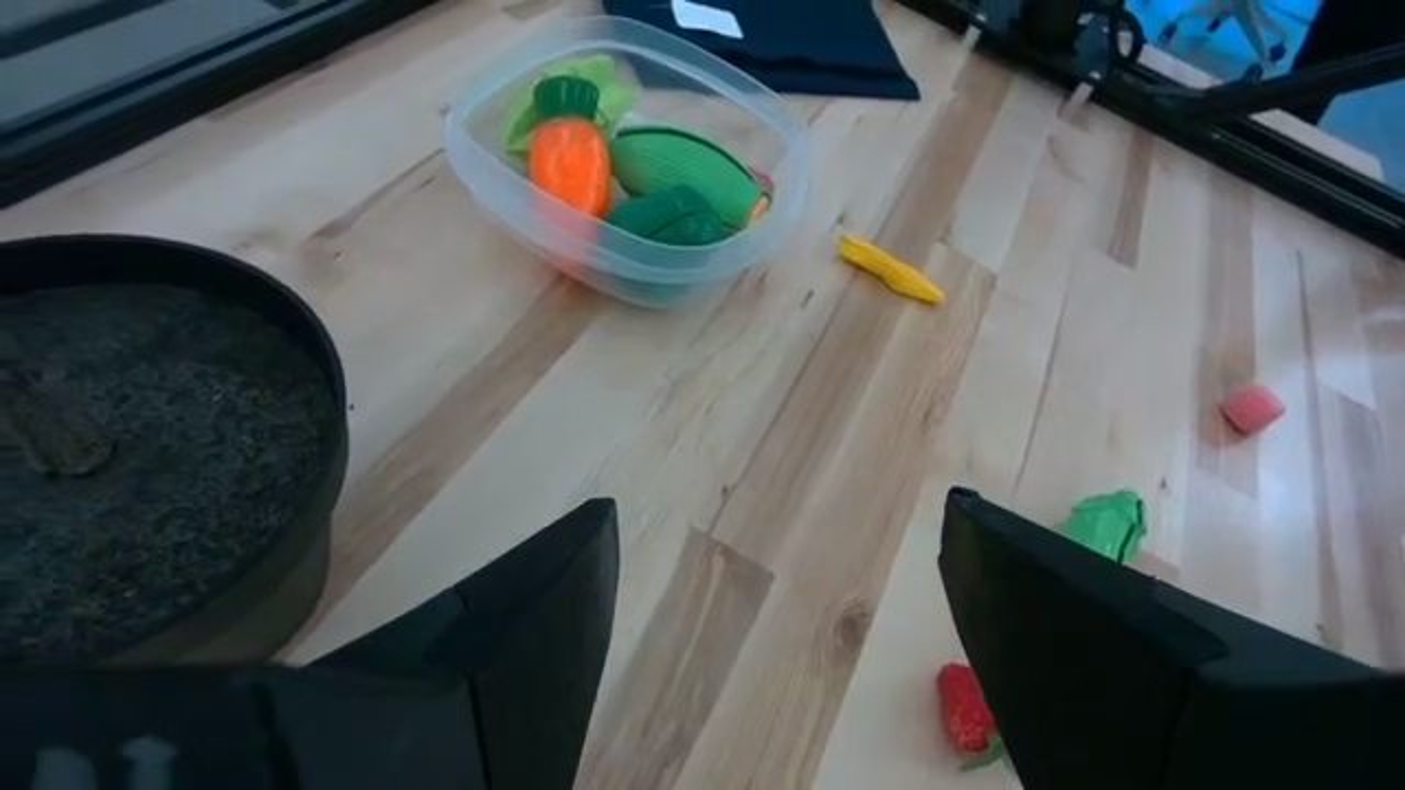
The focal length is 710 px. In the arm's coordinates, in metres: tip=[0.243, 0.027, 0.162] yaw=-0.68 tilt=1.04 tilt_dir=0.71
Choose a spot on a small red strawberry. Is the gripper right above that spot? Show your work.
Small red strawberry: at (969, 720)
Where the gripper would land: (595, 760)
Error right in the image ≈ 0.134 m
Error up in the image ≈ 0.016 m
Image right, in the arm's axes = (cos(yaw), sin(yaw)) = (cos(-0.68), sin(-0.68)) = (0.778, -0.629)
Image up, in the arm's axes = (-sin(yaw), cos(yaw)) = (0.629, 0.778)
Move = error right × image right + error up × image up = 0.134 × (0.778, -0.629) + 0.016 × (0.629, 0.778) = (0.114, -0.072) m
Goal = tip + move = (0.243, 0.027) + (0.114, -0.072) = (0.357, -0.045) m
Length of the move = √(0.114² + (-0.072)²) = 0.135 m
Lined up (within 0.02 m)? 0.135 ≥ 0.02, so no
